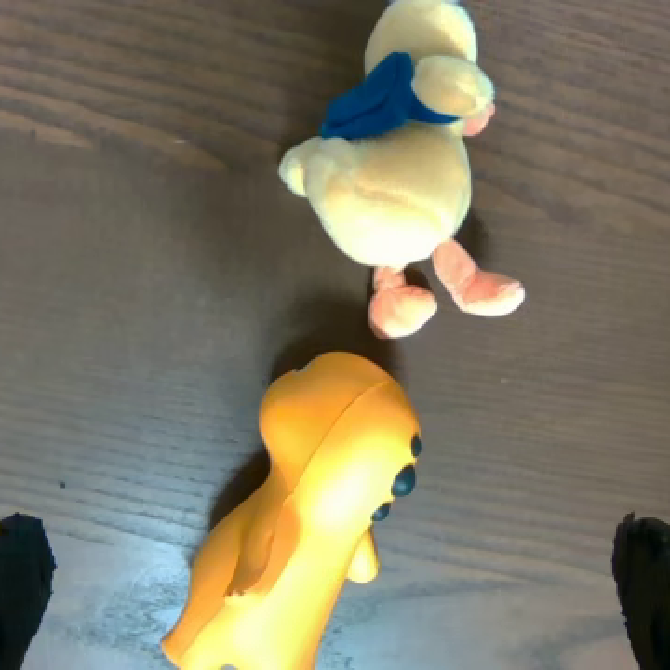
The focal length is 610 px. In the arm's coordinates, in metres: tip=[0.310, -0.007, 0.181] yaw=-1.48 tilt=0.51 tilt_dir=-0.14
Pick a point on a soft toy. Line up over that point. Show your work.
Soft toy: at (382, 168)
Where the gripper would land: (277, 435)
Error right in the image ~ 0.037 m
Error up in the image ~ 0.103 m
Image right, in the arm's axes = (cos(yaw), sin(yaw)) = (cos(-1.48), sin(-1.48)) = (0.091, -0.996)
Image up, in the arm's axes = (-sin(yaw), cos(yaw)) = (0.996, 0.091)
Move = error right * image right + error up * image up = 0.037 * (0.091, -0.996) + 0.103 * (0.996, 0.091) = (0.106, -0.027) m
Goal = tip + move = (0.310, -0.007) + (0.106, -0.027) = (0.416, -0.034) m
Distance to move = sqrt(0.106**2 + (-0.027)**2) = 0.109 m
Lined up already (within 0.02 m)? 0.109 >= 0.02, so no
